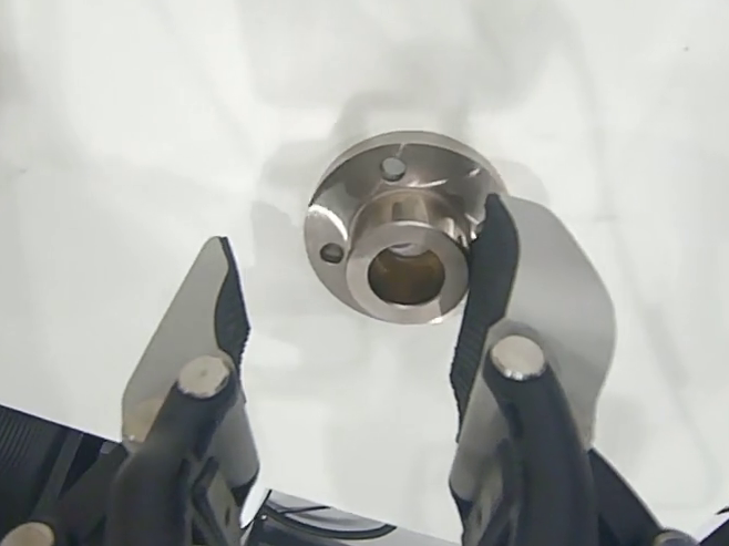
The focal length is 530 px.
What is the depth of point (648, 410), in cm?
17.2
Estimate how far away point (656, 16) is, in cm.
11.2
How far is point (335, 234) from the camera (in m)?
0.133
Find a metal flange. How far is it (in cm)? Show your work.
Pixel: (396, 238)
Endpoints: (362, 314), (433, 133)
Size in pixels = sqrt((433 - 362)**2 + (314 - 133)**2) = 194 px
True size ~ 4.8 cm
Depth = focal length * true size / size in pixels = 530 * 4.8 / 194 = 13.1 cm
